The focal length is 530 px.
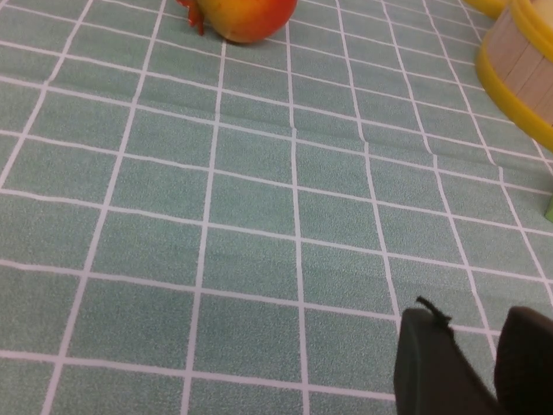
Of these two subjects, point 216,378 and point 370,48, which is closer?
point 216,378

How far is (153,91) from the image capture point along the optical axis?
317mm

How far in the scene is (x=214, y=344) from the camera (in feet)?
0.700

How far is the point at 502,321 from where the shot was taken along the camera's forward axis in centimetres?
11.0

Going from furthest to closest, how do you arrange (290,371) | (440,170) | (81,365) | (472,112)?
(472,112), (440,170), (290,371), (81,365)

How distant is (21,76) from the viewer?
0.294 m

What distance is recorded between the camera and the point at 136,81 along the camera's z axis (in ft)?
1.047

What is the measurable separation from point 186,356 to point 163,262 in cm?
4.6

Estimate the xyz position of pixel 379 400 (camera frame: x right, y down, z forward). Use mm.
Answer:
(42, 79, 217)

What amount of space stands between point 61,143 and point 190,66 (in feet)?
0.369

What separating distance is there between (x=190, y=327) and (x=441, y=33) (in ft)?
1.297

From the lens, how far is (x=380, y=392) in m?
0.220

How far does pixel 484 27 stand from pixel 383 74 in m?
0.189

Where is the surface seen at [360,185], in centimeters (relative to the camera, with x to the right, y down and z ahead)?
(4.9, -1.3, 30.9)

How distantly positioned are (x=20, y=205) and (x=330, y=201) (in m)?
0.155

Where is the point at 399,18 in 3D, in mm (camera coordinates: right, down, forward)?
(112, -173, 492)

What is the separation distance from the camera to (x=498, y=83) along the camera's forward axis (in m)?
0.425

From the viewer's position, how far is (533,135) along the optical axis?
404 mm

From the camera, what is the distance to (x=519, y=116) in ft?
1.342

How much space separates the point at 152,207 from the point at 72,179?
1.58 inches

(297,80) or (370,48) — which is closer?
(297,80)

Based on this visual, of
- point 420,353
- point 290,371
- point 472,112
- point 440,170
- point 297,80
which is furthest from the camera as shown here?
point 472,112

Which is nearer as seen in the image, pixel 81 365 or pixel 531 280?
pixel 81 365
